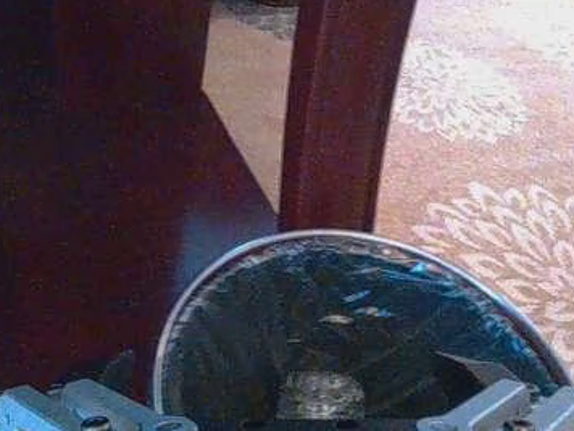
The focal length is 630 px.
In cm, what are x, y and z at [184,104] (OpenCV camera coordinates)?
(-13.0, -14.1, 79.5)

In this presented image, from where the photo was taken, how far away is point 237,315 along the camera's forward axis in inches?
14.26

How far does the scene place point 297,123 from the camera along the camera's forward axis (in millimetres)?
426

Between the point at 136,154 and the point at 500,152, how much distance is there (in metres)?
0.572

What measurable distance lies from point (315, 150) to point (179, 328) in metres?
0.165

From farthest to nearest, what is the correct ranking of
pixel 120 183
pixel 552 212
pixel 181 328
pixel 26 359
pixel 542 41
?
pixel 542 41, pixel 552 212, pixel 120 183, pixel 26 359, pixel 181 328

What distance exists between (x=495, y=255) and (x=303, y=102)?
1.577 feet

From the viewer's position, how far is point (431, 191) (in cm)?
88.3

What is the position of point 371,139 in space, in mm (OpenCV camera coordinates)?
(59, -53, 444)

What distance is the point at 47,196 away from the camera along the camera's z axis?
0.635 meters

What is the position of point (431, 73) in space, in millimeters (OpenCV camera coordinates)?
(257, -254, 1143)

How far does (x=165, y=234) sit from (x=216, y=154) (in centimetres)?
14.9

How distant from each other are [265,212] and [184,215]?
0.287ft

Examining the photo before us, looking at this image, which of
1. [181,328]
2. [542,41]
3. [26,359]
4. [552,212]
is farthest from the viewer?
[542,41]

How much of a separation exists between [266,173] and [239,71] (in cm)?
25.4

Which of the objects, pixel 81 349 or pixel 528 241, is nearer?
pixel 81 349

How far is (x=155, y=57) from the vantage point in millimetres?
742

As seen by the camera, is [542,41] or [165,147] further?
[542,41]

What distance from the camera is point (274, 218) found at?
679 millimetres

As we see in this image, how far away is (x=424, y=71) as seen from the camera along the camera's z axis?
1143mm

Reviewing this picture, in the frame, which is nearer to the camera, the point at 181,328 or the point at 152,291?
the point at 181,328

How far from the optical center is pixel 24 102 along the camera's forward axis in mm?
685

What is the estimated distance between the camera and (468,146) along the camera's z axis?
987 millimetres
